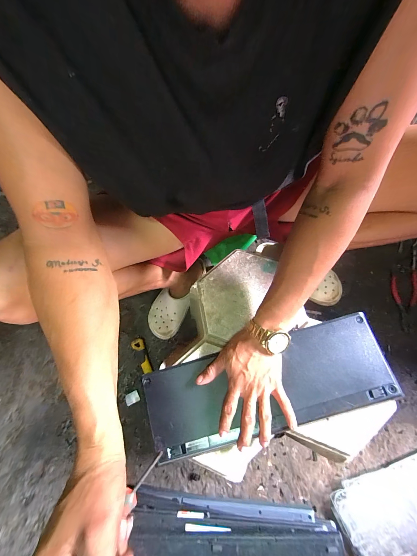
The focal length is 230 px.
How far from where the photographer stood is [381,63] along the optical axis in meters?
0.192

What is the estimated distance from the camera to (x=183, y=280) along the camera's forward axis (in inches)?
24.72

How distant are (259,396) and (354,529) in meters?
0.447

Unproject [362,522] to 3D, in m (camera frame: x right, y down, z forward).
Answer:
(0.335, 0.530, 0.491)

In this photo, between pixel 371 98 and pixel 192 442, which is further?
pixel 192 442

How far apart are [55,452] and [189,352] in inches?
21.43

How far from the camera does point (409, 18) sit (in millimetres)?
171

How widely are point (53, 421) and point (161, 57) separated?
0.857 meters

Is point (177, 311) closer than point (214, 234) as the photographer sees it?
No

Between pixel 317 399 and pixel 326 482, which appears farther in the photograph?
pixel 326 482

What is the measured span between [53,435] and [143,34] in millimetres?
867

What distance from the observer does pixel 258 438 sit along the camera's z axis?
36.7 cm

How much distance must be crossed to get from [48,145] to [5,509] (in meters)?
0.921

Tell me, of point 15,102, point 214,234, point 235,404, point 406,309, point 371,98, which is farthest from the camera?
point 406,309

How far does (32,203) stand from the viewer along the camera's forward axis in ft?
0.741

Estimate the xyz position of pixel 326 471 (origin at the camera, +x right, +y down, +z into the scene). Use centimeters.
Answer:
(28.6, 47.0, 54.9)

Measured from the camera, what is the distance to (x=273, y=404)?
36.5 cm

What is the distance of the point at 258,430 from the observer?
0.368 m

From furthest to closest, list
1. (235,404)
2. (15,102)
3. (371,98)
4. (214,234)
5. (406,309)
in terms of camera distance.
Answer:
(406,309) > (214,234) > (235,404) > (371,98) > (15,102)

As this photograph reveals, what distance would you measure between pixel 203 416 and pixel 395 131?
0.459 m

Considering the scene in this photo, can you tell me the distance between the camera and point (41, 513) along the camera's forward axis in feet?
1.934

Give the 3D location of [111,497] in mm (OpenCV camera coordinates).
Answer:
(-83, 189, 194)

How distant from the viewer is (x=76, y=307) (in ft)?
0.842
